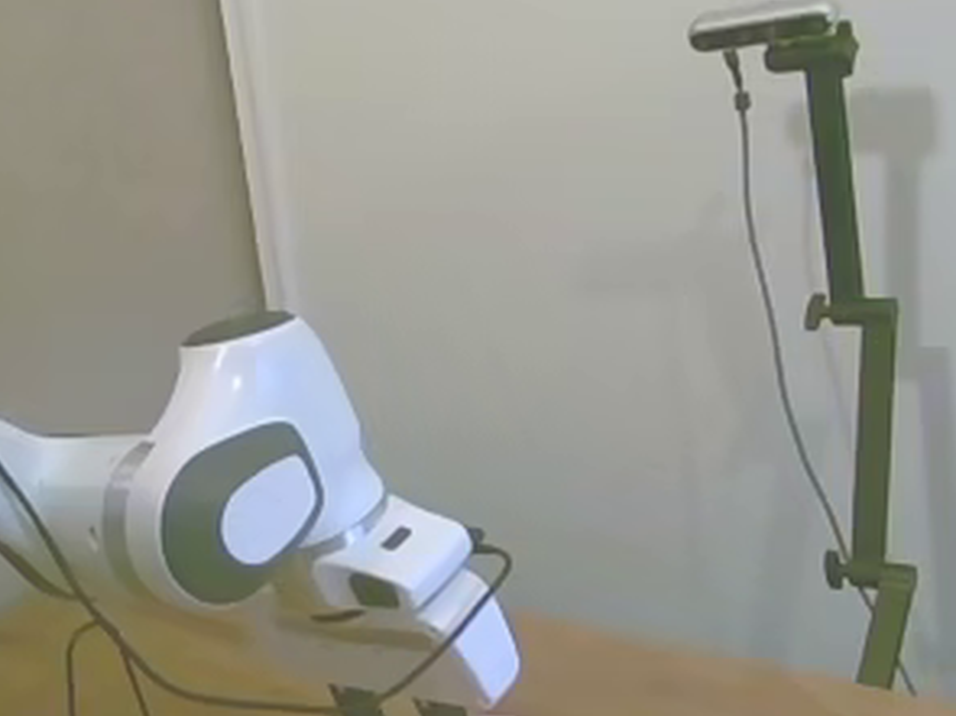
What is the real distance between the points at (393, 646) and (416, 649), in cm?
1.8
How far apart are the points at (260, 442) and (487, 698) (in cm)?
20.5
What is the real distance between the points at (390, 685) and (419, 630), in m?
0.061
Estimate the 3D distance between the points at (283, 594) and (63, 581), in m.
0.131
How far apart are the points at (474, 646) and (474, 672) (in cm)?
1.5
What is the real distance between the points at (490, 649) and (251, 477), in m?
0.182
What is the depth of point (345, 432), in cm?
73.3
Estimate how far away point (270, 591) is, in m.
0.819
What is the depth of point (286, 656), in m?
0.845
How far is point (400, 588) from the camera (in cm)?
71.2
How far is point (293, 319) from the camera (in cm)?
72.1
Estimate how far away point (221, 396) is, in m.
0.686
